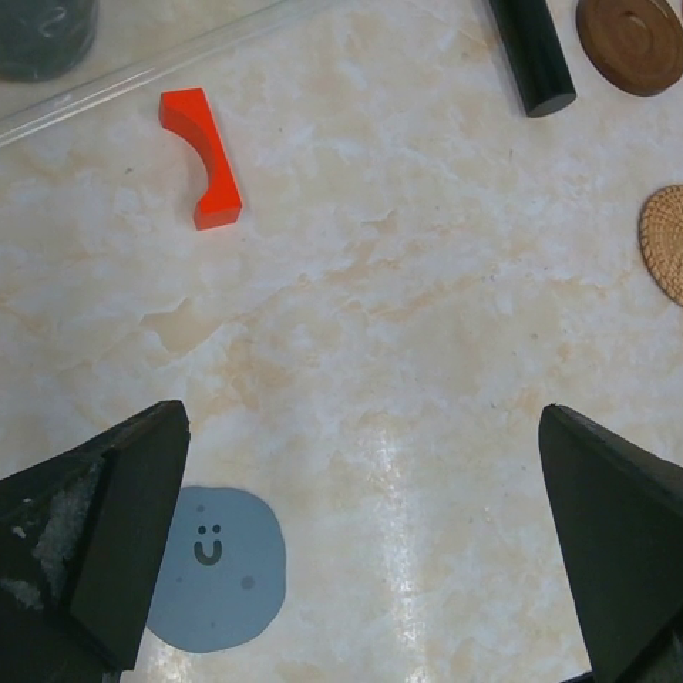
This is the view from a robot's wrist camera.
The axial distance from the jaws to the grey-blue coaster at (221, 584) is 3.0 centimeters.
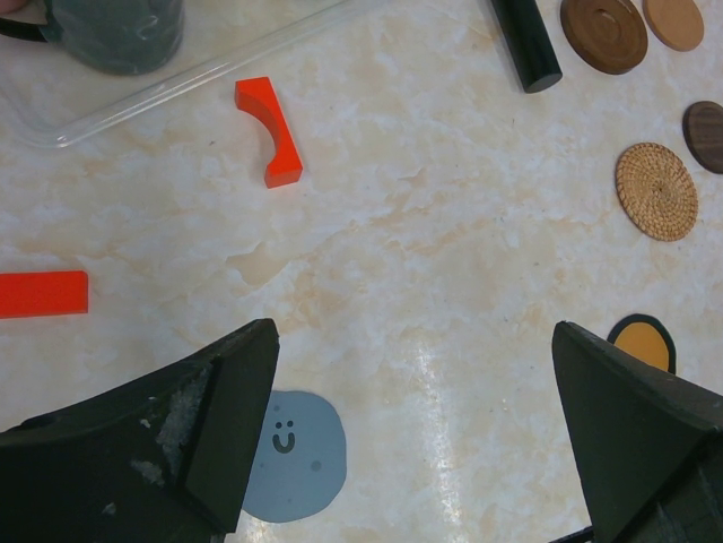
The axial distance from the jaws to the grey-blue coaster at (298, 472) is 2.6 centimeters.
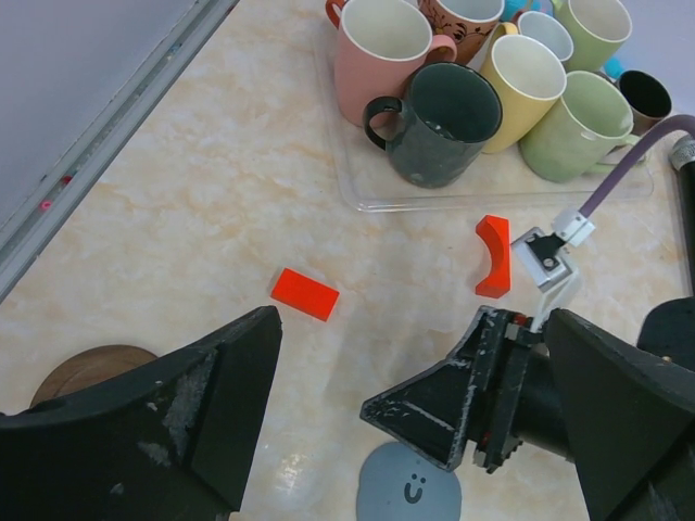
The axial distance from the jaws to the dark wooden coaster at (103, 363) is 7.4 centimeters.
